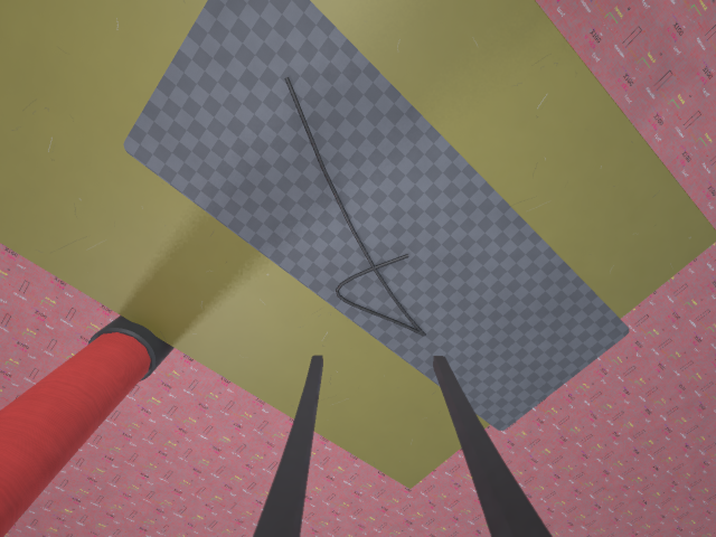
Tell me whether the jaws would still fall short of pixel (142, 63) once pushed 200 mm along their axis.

Yes.

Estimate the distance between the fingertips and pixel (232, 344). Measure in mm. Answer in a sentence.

The fingertips are 394 mm from pixel (232, 344).

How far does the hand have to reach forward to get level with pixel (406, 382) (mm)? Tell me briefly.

Something like 301 mm.

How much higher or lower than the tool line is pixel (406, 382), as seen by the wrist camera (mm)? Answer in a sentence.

Moving 255 mm down aligns it.

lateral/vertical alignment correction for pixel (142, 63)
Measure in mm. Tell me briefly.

About 234 mm left and 167 mm up.

